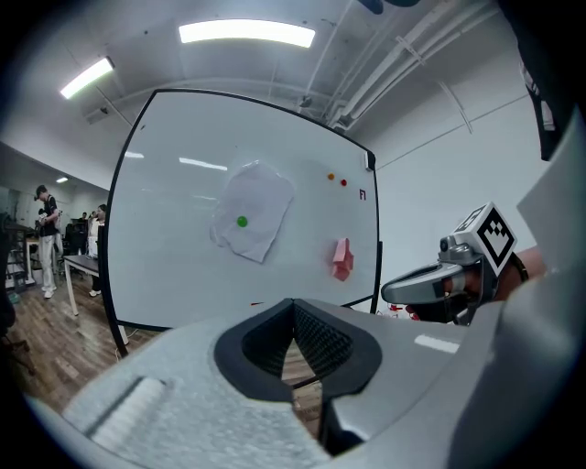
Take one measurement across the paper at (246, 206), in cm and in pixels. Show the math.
Real size ≈ 21.7 cm
Edge pixels: (221, 194), (281, 224)
Apparent size = sqrt((281 - 221)^2 + (224 - 194)^2) = 67 px
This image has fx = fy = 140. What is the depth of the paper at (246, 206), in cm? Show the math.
Depth = focal length * real size / apparent size = 140 * 21.7 / 67 = 45.3 cm
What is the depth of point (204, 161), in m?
0.374
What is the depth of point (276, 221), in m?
0.467
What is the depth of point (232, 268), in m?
0.405
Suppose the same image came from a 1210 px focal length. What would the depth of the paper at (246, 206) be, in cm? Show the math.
Depth = focal length * real size / apparent size = 1210 * 21.7 / 67 = 391.9 cm
